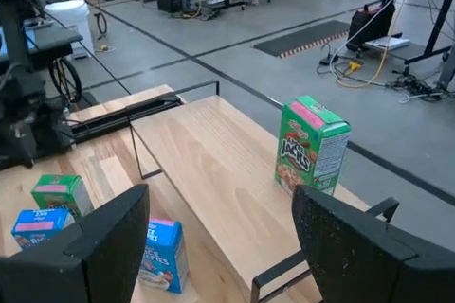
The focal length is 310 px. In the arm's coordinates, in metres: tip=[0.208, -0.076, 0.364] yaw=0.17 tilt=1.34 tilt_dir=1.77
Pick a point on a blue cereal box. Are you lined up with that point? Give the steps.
Blue cereal box: pixel (164, 267)
Going straight down, the gripper lands: below the picture
Offset right in the picture ≈ -0.084 m
Offset up in the picture ≈ 0.180 m
Picture right, in the arm's axes = (cos(yaw), sin(yaw)) = (cos(0.17), sin(0.17)) = (0.986, 0.169)
Picture up, in the arm's axes = (-sin(yaw), cos(yaw)) = (-0.169, 0.986)
Move = offset right × picture right + offset up × picture up = -0.084 × (0.986, 0.169) + 0.180 × (-0.169, 0.986) = (-0.113, 0.163) m
New position = tip + move = (0.208, -0.076) + (-0.113, 0.163) = (0.095, 0.087) m
Distance to move = √((-0.113)² + 0.163²) = 0.198 m
Lined up (within 0.02 m)? 0.198 ≥ 0.02, so no
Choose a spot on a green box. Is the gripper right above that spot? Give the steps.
Green box: pixel (59, 191)
Going straight down, the gripper lands: below the picture
Offset right in the picture ≈ -0.254 m
Offset up in the picture ≈ 0.285 m
Picture right, in the arm's axes = (cos(yaw), sin(yaw)) = (cos(0.17), sin(0.17)) = (0.986, 0.169)
Picture up, in the arm's axes = (-sin(yaw), cos(yaw)) = (-0.169, 0.986)
Move = offset right × picture right + offset up × picture up = -0.254 × (0.986, 0.169) + 0.285 × (-0.169, 0.986) = (-0.299, 0.238) m
New position = tip + move = (0.208, -0.076) + (-0.299, 0.238) = (-0.091, 0.162) m
Distance to move = √((-0.299)² + 0.238²) = 0.382 m
Lined up (within 0.02 m)? 0.382 ≥ 0.02, so no
